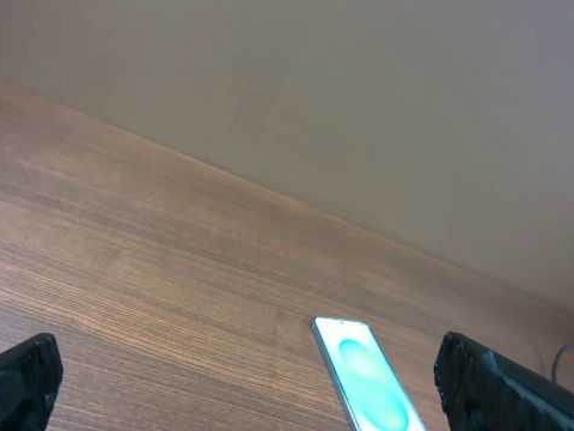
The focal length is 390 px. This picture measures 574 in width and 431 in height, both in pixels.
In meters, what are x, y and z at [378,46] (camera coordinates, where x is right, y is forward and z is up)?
(0.123, 0.539, 0.230)

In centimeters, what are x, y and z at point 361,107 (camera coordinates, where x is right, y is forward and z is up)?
(10.8, 57.8, 15.8)

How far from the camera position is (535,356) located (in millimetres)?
559

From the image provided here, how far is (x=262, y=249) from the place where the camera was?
47.6cm

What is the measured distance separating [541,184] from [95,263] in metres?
0.655

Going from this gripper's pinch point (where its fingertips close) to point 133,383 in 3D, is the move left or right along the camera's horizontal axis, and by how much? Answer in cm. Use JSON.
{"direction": "left", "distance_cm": 9.6}

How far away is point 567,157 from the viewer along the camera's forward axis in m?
0.622

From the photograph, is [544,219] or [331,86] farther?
[544,219]

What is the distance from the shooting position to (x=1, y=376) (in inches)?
2.68

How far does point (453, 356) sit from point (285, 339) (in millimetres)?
286

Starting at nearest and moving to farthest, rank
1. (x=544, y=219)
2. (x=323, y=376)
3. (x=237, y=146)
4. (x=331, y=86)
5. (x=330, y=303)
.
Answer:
(x=323, y=376) → (x=330, y=303) → (x=331, y=86) → (x=237, y=146) → (x=544, y=219)

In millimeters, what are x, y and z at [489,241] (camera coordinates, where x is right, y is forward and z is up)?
(344, 693, -44)

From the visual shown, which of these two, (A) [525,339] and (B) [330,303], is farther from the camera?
(A) [525,339]

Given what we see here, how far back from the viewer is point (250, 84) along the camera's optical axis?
55.9 cm

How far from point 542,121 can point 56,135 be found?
68.1cm

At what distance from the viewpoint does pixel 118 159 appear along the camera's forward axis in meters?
0.499

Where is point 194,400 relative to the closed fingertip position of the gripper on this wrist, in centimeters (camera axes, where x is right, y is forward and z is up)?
(-5.6, 17.5, -9.7)

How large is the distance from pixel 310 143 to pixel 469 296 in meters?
0.345

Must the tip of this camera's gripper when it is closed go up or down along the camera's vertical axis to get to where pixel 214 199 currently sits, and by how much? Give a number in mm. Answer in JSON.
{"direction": "up", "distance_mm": 56}

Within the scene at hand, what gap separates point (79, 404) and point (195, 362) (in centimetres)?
8.8

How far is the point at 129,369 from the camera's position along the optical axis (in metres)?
0.266

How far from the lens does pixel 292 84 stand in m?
0.561

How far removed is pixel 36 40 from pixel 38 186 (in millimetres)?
274

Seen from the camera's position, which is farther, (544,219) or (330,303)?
(544,219)

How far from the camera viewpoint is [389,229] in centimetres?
67.9

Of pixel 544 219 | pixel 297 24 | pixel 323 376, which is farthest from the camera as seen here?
pixel 544 219

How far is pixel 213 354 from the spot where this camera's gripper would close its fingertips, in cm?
23.6
